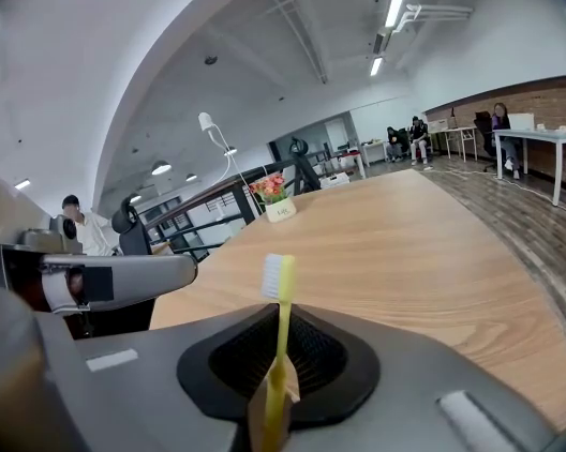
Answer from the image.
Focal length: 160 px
[request] Compared with the point at column 352, row 283, is the point at column 386, row 146 farther from the camera? Return a boolean.
[reply] true
[request] Is it the point at column 153, row 274 or the point at column 348, row 86 that's farther from the camera?
[reply] the point at column 348, row 86
[request] Depth estimate for the point at column 344, row 95, please.
[reply] 3.93 m
[request] Which has the lower depth value, the point at column 252, row 176 or the point at column 287, row 77?
[reply] the point at column 252, row 176
[request] Estimate the real-world distance between the point at column 344, row 95 and the point at column 153, row 274.
[reply] 5.87 m
